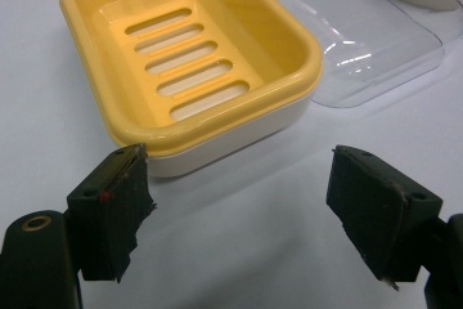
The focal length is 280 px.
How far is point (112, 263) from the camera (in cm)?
6.9
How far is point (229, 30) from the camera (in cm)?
15.7
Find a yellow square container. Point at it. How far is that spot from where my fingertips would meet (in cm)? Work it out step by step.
Where the fingertips would meet: at (237, 173), depth ≈ 11.4 cm
Yellow square container: at (202, 67), depth ≈ 15.1 cm
Forward = object depth - fingertip depth = 15.1 - 11.4 = 3.7 cm
Right of the fingertips ≈ -1.6 cm
Down from the fingertips ≈ -5.4 cm
Straight-line distance = √(forward² + right² + down²) = √(3.7² + (-1.6)² + (-5.4)²) = 6.7 cm
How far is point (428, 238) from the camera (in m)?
0.067
